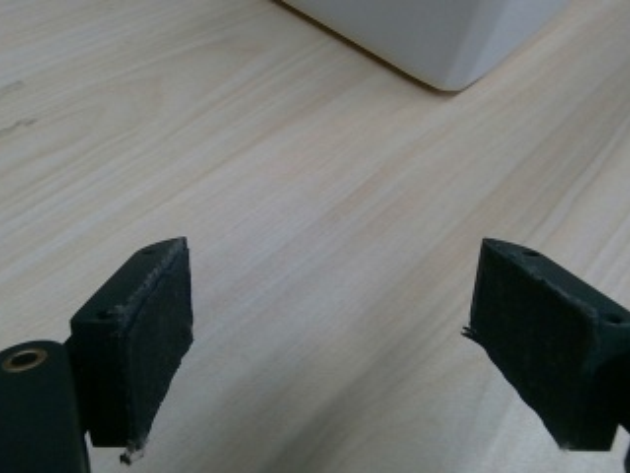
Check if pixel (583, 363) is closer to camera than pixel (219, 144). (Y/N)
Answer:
Y
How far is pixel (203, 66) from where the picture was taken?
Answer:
20.8 centimetres
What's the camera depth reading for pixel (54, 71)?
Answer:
19.6 centimetres
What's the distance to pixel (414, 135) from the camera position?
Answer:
19.7 centimetres
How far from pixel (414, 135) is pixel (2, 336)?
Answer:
17.7 centimetres
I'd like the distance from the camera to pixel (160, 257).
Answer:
8.6 centimetres
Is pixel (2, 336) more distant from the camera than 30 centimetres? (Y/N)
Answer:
N
